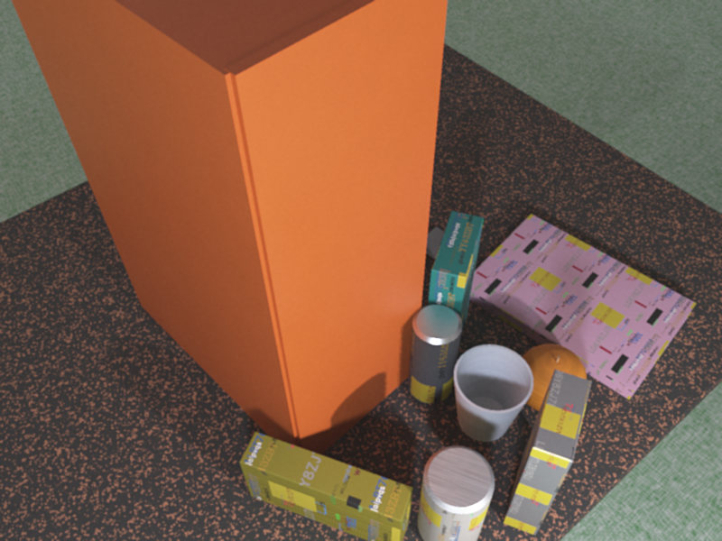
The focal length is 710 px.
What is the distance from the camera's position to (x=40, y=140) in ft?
7.071

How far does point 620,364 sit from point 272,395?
425 mm

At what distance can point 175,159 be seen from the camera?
0.526m

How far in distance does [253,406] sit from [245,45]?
47.7 centimetres

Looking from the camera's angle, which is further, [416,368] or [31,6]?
[416,368]

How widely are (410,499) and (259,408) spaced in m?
0.195

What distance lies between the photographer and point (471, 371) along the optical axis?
2.640 ft

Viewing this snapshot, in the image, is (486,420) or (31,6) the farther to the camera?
(486,420)

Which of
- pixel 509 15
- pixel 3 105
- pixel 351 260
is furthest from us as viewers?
pixel 509 15

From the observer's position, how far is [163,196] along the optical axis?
23.55 inches

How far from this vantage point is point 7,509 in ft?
2.515

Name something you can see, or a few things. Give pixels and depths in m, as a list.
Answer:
- box [548, 451]: 0.608 m
- cup [490, 389]: 0.831 m
- can [433, 353]: 0.753 m

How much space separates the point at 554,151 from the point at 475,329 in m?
0.379

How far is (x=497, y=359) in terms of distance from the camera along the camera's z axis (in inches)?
31.24

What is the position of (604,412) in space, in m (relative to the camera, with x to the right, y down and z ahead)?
(0.286, 0.167, 0.830)

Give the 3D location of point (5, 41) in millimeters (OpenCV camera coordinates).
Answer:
(-1255, -808, 2500)

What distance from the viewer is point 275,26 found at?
423mm

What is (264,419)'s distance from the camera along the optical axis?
0.787 meters
